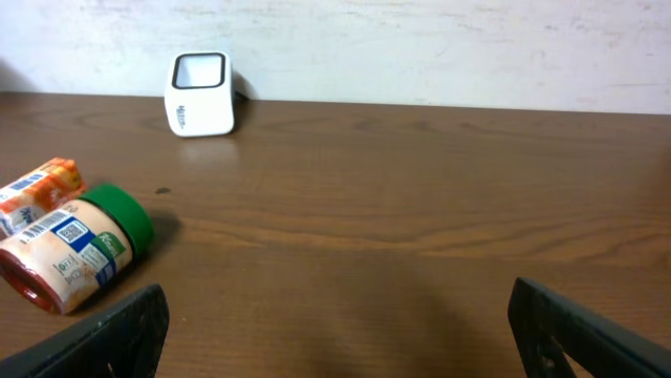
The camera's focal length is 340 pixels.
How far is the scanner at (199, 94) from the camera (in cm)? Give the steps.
Actual size ≈ 8.8 cm
Edges: (165, 94), (235, 94)
Size in the image = 235 - 165 = 70 px
Depth = focal length · actual size / size in the image = 340 · 8.8 / 70 = 42.7 cm
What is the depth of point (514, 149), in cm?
45.5
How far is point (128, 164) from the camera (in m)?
0.418
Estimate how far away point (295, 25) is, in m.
0.506
